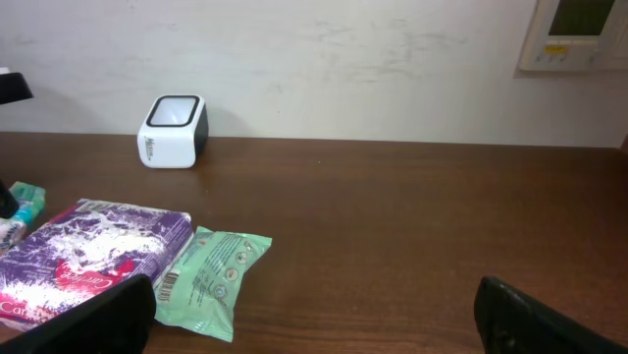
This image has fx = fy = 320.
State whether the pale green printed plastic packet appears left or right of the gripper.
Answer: left
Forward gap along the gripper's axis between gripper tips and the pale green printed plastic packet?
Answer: 5.0 inches
